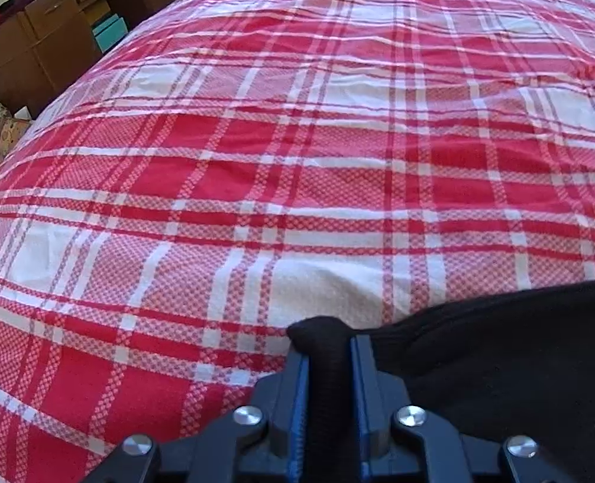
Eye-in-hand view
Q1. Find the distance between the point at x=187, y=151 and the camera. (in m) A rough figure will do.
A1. roughly 0.20 m

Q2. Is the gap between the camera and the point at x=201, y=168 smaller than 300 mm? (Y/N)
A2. Y

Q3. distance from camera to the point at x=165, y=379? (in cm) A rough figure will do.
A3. roughly 12 cm

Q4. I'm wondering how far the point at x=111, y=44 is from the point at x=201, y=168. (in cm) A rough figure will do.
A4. roughly 176 cm

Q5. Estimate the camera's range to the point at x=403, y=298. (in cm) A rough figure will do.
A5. roughly 13 cm

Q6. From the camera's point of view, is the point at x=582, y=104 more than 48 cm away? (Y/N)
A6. N

